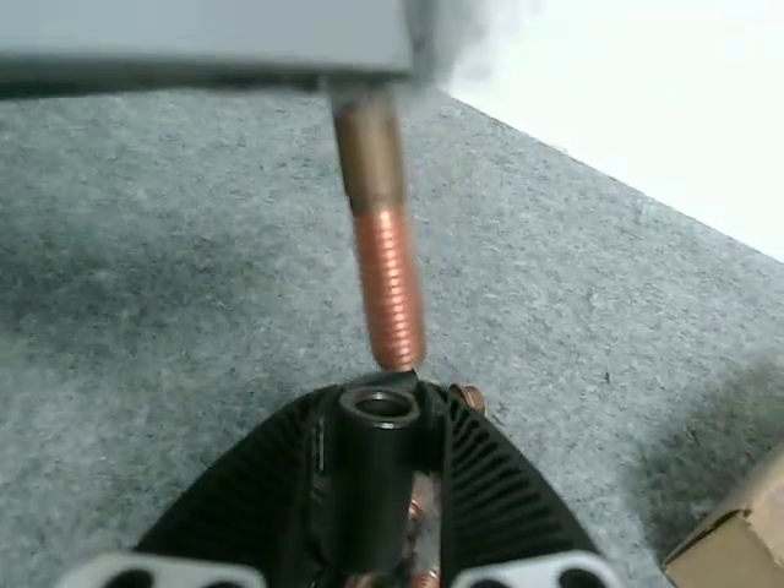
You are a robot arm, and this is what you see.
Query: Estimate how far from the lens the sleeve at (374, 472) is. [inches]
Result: 4.2in
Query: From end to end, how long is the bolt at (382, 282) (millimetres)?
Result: 48mm
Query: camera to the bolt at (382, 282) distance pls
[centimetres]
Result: 9.4cm
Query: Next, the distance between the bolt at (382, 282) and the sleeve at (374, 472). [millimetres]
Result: 38mm
